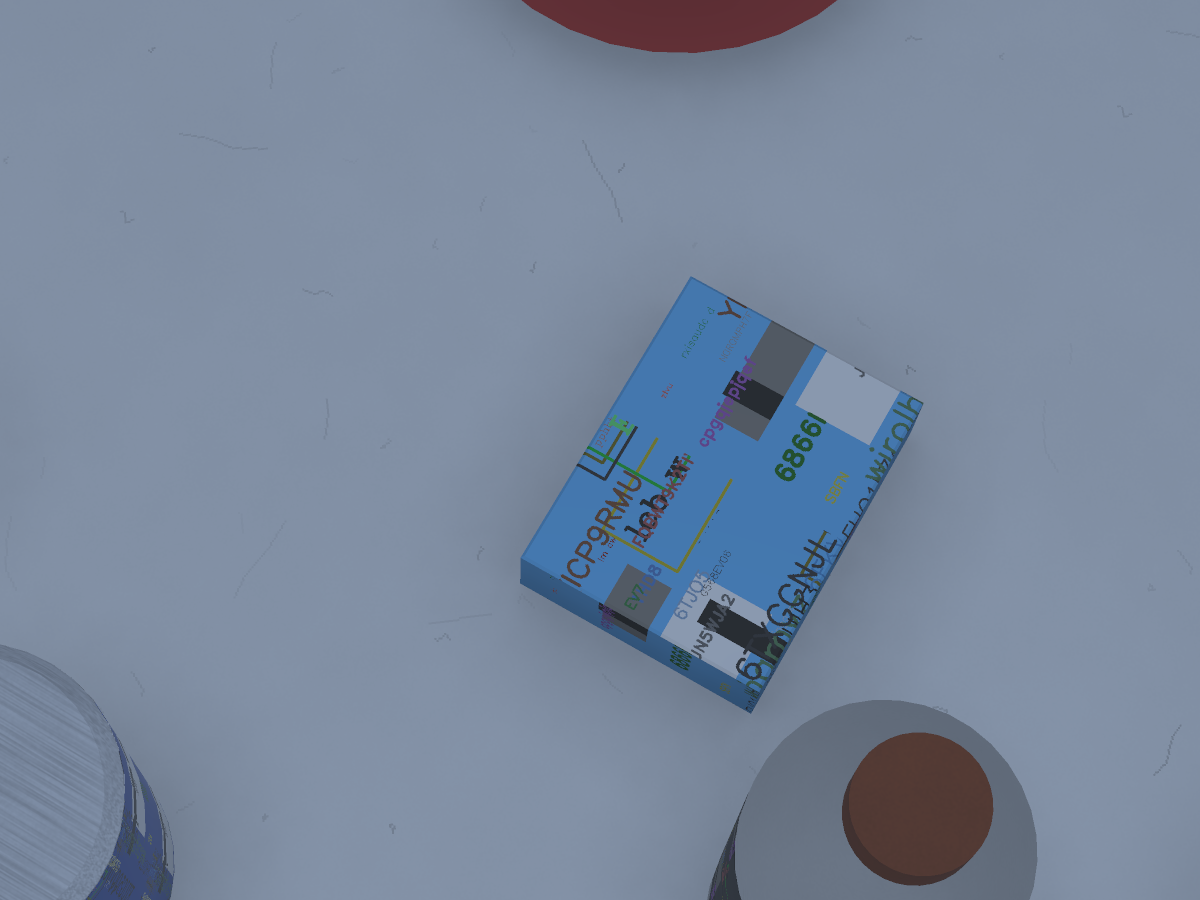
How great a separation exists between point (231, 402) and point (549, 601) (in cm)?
10.5

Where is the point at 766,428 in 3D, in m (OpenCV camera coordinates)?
(0.045, -0.006, 0.767)

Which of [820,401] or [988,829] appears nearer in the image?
[988,829]

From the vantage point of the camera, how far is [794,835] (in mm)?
624

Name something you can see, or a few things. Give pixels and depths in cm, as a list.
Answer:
- box (719, 493): 76.2 cm

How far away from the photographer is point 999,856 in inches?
24.52

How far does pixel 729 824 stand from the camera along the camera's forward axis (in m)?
0.764

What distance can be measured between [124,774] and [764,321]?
22.3cm

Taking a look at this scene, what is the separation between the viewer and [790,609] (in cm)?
75.3

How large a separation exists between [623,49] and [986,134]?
10.8 cm

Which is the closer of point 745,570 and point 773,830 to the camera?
point 773,830

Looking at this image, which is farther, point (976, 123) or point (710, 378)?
point (976, 123)

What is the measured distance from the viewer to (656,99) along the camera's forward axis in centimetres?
82.6

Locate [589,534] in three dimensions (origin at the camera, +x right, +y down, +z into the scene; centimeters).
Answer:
(-0.3, 2.2, 75.7)

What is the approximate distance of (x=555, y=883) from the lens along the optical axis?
758mm

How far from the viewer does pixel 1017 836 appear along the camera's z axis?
0.633m

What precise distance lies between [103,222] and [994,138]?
256 millimetres

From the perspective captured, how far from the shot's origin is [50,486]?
2.580 feet
